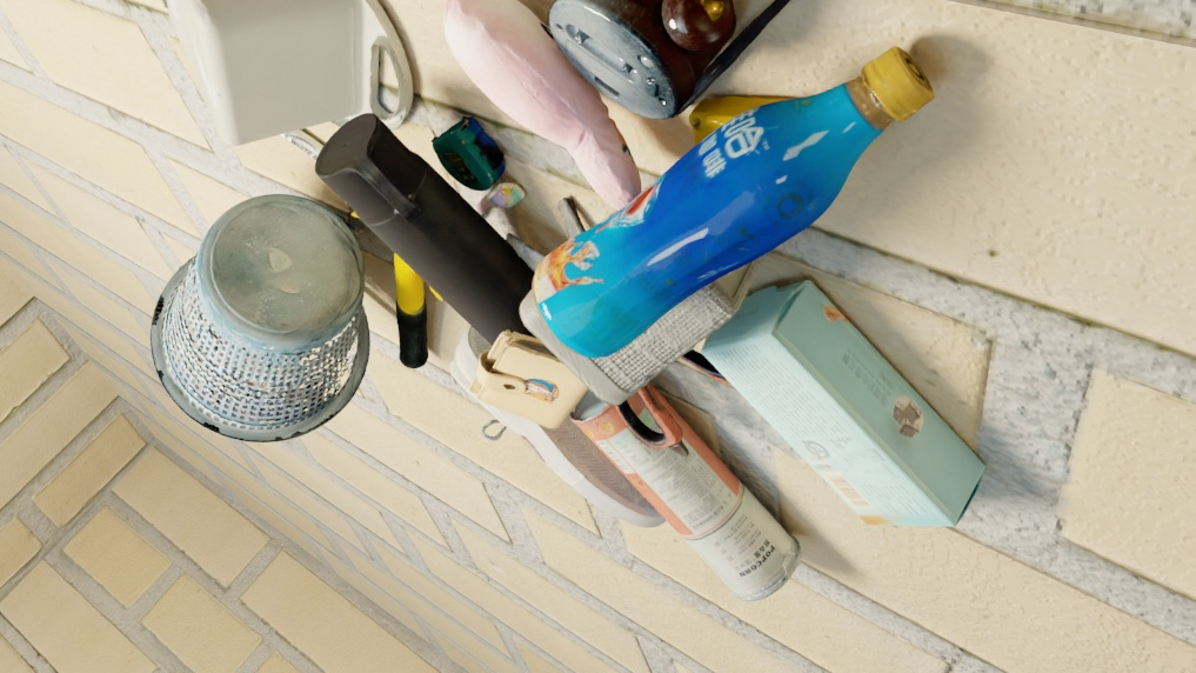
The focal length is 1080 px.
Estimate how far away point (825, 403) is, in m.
0.653
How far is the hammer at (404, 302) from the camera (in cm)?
103.3
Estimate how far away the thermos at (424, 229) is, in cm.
80.2
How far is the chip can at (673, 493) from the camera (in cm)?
88.7
